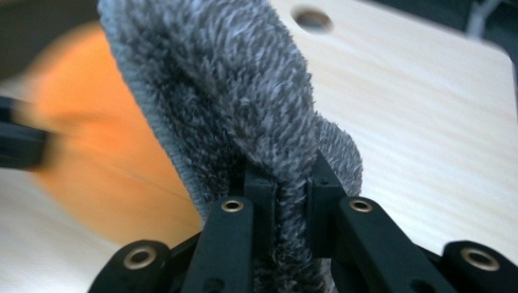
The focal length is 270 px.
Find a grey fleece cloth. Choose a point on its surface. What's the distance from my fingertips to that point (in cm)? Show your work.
Where the fingertips would meet: at (279, 161), depth ~ 11.2 cm
Grey fleece cloth: at (210, 62), depth ~ 7.2 cm
Forward = object depth - fingertip depth = 7.2 - 11.2 = -4.0 cm
Right of the fingertips ~ -2.2 cm
Down from the fingertips ~ -2.9 cm
Straight-line distance = sqrt(forward**2 + right**2 + down**2) = sqrt((-4.0)**2 + (-2.2)**2 + (-2.9)**2) = 5.4 cm
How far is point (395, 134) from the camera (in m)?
0.254
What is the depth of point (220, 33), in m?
0.071
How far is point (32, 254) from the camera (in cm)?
17.3
